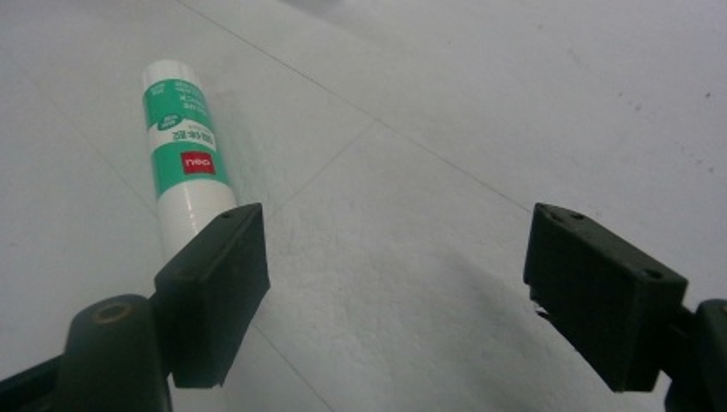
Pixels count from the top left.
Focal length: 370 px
> Is the glue stick seen at (184, 145) at less than 30 cm from the camera?
Yes
> Say the depth of the surface at (35, 234). Give it in cm.
15.0 cm
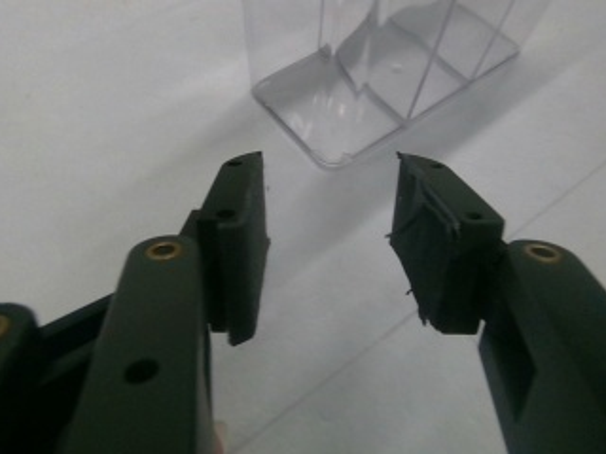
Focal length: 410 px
> Is the container seen at (375, 78) at less than 12 cm from the camera?
No
> Say the depth of the surface at (203, 21). Give it in cm.
20.5 cm
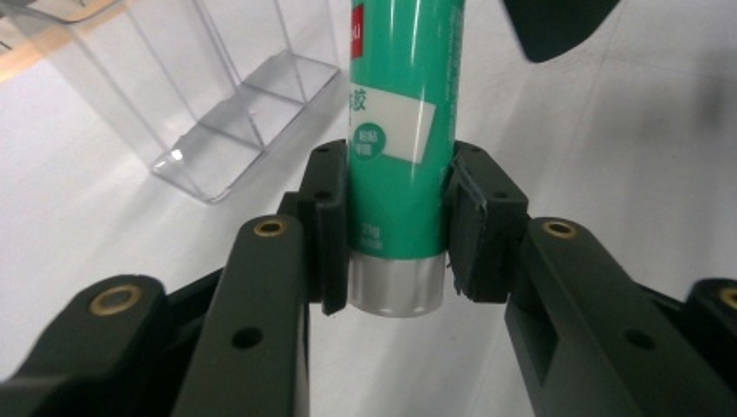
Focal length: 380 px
> Is the green glue stick seen at (398, 131) at less than 16 cm from the camera?
Yes
> Say the depth of the surface at (546, 204). Give it in cm.
17.9 cm
